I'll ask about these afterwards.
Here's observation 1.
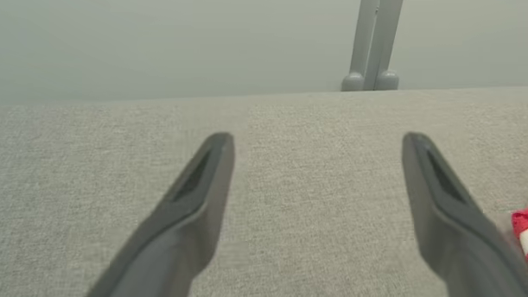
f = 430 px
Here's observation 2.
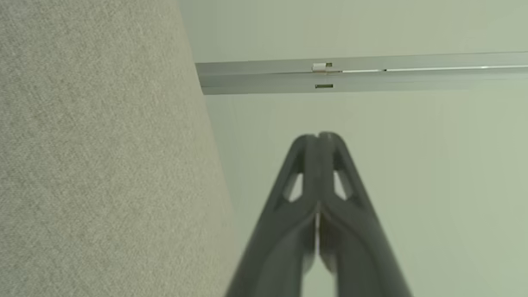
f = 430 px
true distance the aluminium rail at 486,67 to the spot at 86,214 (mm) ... 688
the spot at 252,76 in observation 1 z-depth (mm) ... 704
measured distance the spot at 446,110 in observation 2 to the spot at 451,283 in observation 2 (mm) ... 500
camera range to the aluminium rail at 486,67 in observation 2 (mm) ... 698
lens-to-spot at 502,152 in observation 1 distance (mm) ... 311
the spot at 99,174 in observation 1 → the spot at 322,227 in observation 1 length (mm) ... 144
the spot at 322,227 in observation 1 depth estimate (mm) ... 240
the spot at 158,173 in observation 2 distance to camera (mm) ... 337
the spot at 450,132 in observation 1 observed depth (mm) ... 334
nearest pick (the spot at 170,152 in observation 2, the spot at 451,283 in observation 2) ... spot at 170,152 in observation 2
